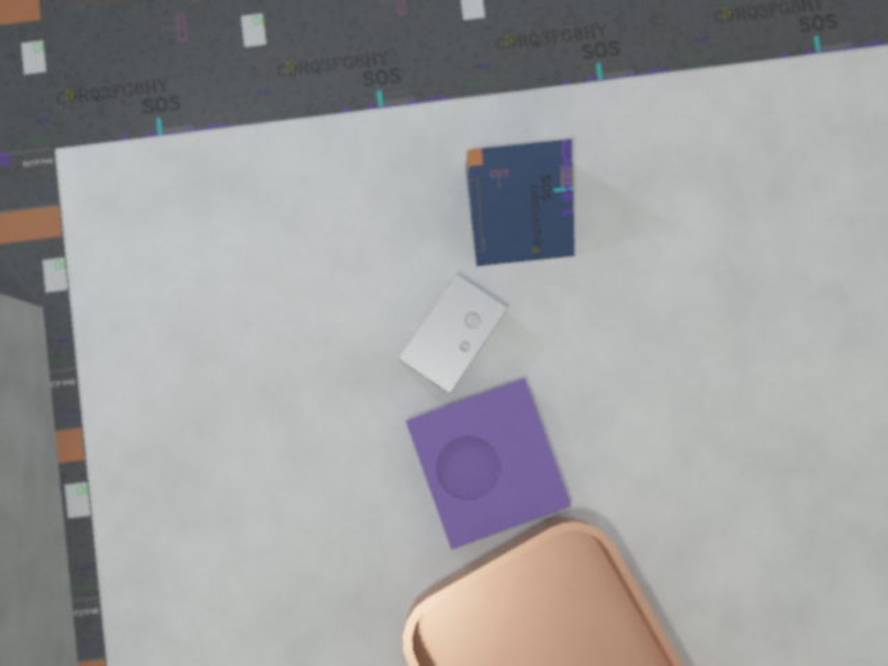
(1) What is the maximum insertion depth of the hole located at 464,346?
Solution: about 0.9 centimetres
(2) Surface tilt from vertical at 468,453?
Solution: about 90°
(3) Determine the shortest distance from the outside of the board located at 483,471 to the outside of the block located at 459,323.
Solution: about 0.7 centimetres
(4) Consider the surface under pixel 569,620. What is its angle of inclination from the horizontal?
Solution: about 0°
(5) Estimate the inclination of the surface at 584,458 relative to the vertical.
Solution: about 90°
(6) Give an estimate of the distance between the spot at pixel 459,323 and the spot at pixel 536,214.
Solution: about 8.7 centimetres
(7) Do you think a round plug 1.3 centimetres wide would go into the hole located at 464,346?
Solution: no
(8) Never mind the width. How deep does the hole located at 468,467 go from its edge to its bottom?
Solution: about 0.5 centimetres
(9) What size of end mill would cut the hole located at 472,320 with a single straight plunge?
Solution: about 1.0 centimetres
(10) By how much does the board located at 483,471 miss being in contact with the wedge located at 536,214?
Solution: about 7.7 centimetres
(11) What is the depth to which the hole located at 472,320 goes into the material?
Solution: about 0.8 centimetres
